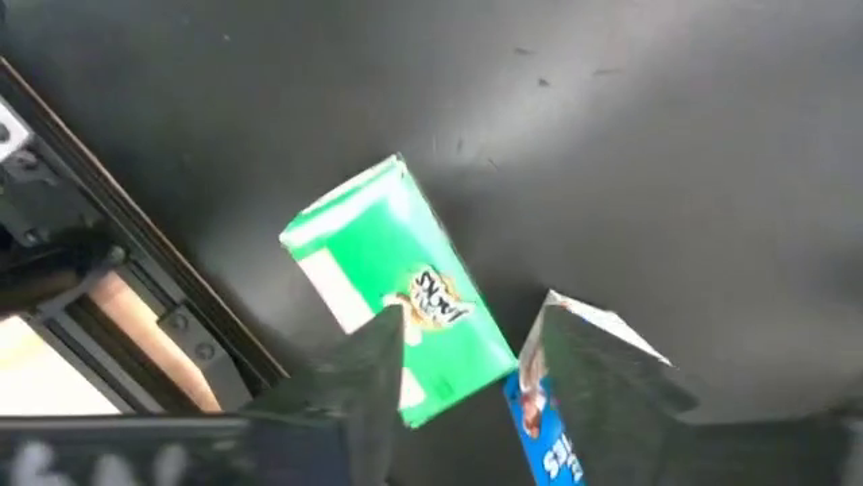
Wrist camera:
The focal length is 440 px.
* **the green cereal carton at (367, 242) left or right of hand:** Left
* **Image vertical correction to aim the jaws at the green cereal carton at (367, 242):** Up
